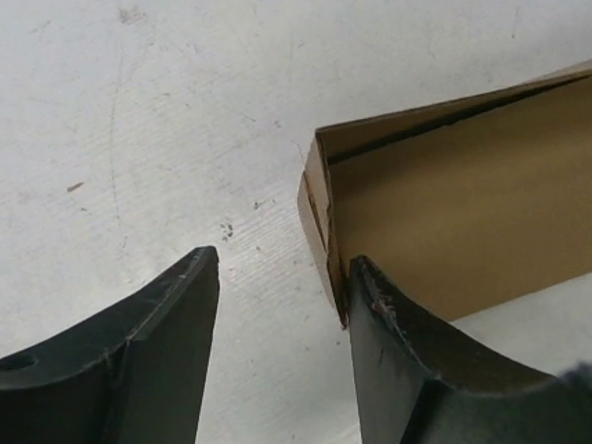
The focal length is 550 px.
Q: What's the depth of the spot at x=275, y=87 in this frame, in centimeters?
A: 37.2
Q: Tell me how far into the scene the spot at x=166, y=238 sits, measured from the camera. Report lengths in centimeters.
A: 36.5
Q: In this picture, how far from the camera is the spot at x=469, y=56, in centimeters?
A: 36.7
Q: distance from camera to the spot at x=238, y=255, in centimeters?
A: 36.1
Q: In this picture, how far from the camera is the spot at x=235, y=370, in centimeters?
A: 35.3
Q: Estimate the real-world distance between the spot at x=553, y=327 and the spot at x=166, y=238. Report lengths in centimeters.
A: 25.7
